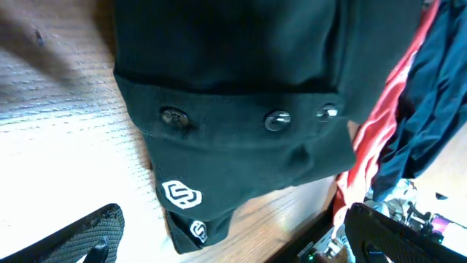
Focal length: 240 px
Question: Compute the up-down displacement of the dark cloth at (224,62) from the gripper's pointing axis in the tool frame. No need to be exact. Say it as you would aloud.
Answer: Up five centimetres

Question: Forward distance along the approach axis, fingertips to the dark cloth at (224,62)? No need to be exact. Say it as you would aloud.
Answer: Three centimetres

